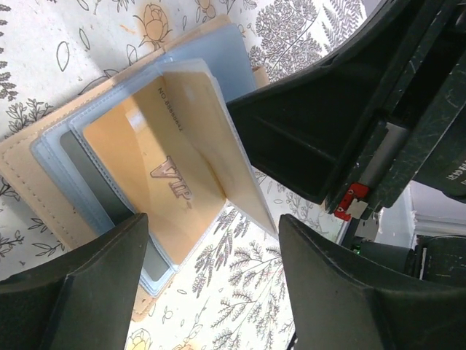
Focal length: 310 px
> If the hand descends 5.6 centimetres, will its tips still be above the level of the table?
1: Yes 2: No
2: No
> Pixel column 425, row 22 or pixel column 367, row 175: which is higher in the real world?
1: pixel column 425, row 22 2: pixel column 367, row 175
1: pixel column 425, row 22
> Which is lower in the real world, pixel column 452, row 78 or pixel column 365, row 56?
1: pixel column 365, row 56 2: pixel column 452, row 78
1: pixel column 365, row 56
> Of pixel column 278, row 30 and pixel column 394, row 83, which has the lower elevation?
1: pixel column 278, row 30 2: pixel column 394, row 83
1: pixel column 278, row 30
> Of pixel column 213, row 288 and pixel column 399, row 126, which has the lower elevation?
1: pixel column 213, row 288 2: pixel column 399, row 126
1: pixel column 213, row 288
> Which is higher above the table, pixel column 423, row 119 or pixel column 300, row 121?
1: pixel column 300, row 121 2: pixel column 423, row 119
2: pixel column 423, row 119
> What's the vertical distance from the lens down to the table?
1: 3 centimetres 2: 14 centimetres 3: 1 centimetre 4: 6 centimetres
2: 14 centimetres
